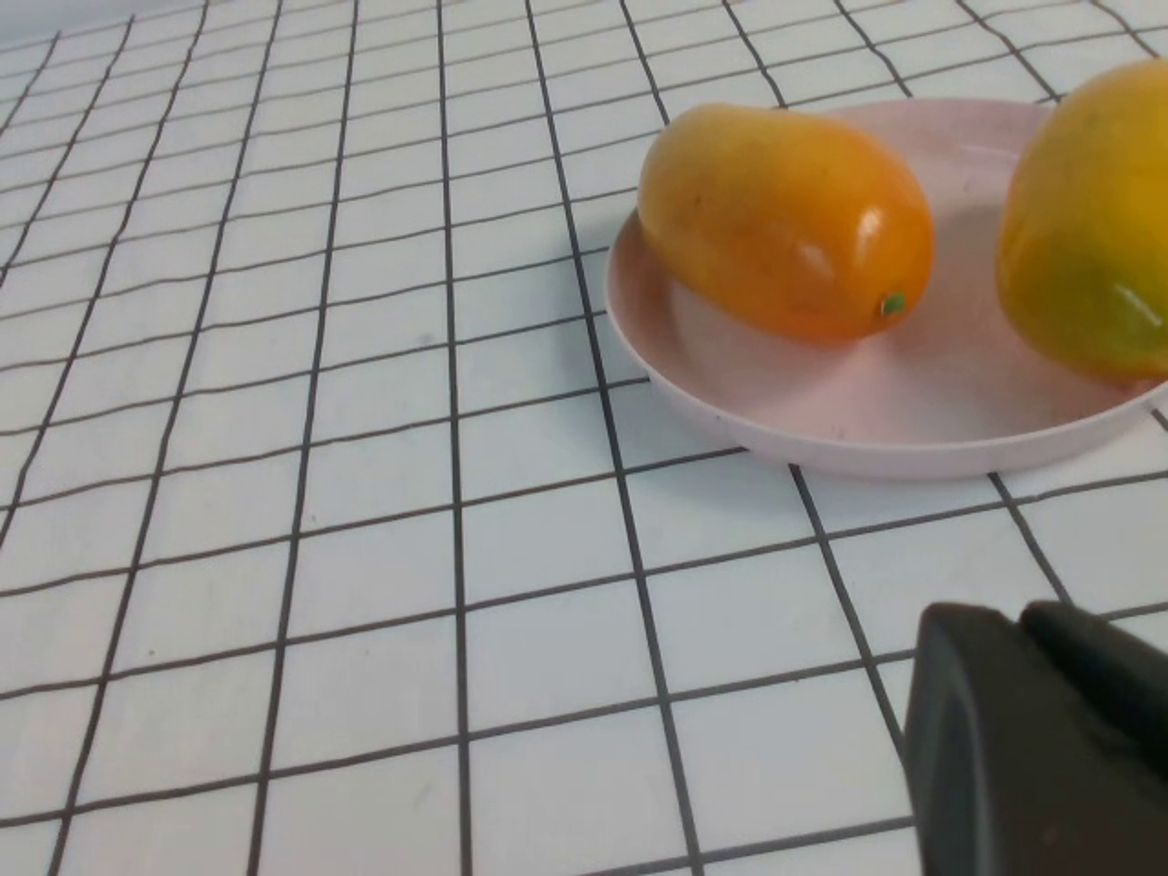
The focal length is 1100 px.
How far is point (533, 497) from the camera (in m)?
0.31
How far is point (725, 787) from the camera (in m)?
0.23
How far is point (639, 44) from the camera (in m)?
0.52
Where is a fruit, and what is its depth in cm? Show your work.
Location: (776, 210)
Endpoints: (767, 331), (803, 113)
Span in pixels = sqrt((803 - 767)^2 + (331 - 113)^2) = 221 px
True span: about 6.4 cm
Depth = focal length * true span / span in pixels = 1100 * 6.4 / 221 = 31.9 cm
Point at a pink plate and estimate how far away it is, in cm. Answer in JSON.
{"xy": [942, 396], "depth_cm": 30.5}
